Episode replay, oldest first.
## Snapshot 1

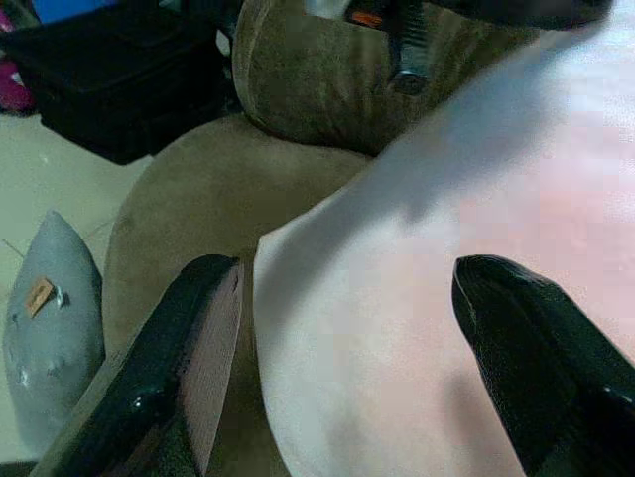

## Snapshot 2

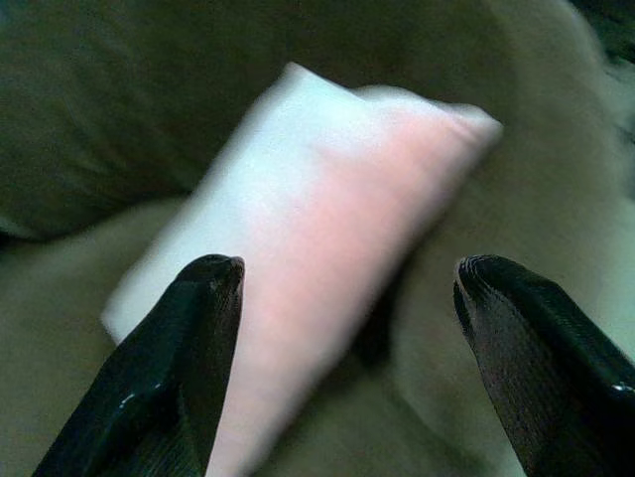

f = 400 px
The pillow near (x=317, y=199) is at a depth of 33.7cm.
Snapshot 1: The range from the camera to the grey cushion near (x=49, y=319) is 46.3cm.
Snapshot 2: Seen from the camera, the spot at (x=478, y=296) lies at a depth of 9.2cm.
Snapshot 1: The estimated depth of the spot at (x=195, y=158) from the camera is 63.6cm.
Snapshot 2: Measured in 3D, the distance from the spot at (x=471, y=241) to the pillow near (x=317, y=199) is 12.7cm.
